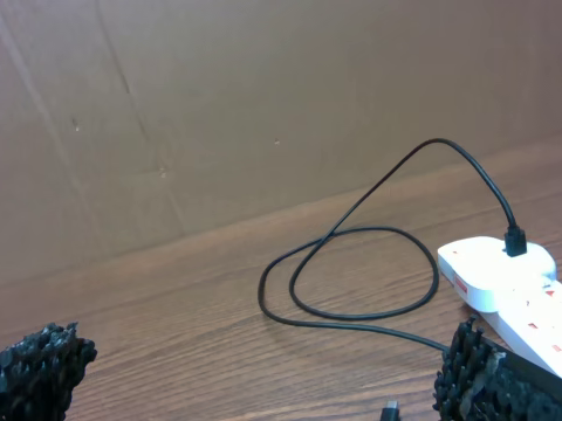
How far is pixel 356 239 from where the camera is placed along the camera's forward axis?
500mm

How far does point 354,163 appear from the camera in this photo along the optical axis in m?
0.633

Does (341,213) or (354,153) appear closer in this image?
(341,213)

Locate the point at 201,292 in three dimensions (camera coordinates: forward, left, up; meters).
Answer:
(0.480, 0.101, -0.105)

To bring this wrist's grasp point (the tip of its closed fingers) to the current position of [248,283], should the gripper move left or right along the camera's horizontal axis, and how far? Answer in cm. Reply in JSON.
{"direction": "left", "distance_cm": 3.6}

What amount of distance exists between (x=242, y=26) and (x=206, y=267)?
349mm

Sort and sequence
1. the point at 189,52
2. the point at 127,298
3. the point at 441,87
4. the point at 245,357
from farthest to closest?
the point at 441,87 > the point at 189,52 > the point at 127,298 > the point at 245,357

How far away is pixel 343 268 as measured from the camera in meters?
0.450

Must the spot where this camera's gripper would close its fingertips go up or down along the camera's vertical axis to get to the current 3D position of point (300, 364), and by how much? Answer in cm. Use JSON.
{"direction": "down", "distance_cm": 10.2}

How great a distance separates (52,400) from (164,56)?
549 mm

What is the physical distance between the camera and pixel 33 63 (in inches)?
20.98

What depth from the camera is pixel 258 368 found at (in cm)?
34.3

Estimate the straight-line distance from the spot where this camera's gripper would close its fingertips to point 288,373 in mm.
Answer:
259

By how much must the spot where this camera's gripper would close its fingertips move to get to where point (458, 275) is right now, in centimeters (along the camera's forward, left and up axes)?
(23.3, -15.5, -2.1)

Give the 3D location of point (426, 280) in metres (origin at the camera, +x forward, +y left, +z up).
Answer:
(0.395, -0.149, -0.071)

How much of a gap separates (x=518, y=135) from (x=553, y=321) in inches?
18.21

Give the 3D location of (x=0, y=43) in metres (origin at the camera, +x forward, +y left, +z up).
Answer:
(0.520, 0.400, 0.238)

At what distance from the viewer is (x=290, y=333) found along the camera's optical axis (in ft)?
1.224

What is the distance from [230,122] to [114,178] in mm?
211

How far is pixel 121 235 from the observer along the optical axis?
647 millimetres

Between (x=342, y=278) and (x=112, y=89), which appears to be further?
(x=112, y=89)

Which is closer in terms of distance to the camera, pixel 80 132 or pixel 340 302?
pixel 340 302

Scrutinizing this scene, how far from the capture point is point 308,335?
367 millimetres

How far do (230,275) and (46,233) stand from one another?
36.5cm

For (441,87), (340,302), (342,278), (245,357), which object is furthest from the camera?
(441,87)

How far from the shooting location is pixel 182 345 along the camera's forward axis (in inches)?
15.69

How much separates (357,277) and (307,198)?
0.805 ft
